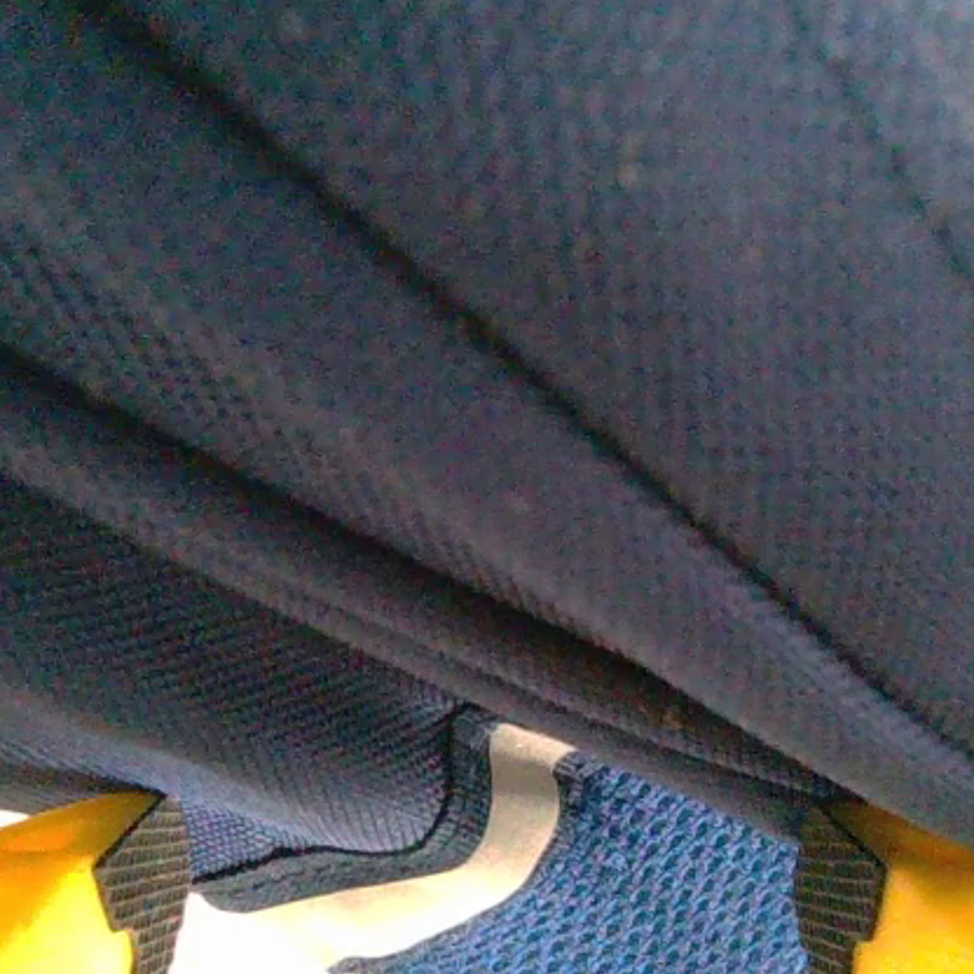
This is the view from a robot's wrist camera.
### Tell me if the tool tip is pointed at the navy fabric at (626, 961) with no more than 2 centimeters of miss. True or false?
false

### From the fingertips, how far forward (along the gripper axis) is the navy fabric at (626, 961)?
1.5 centimeters along the approach axis.

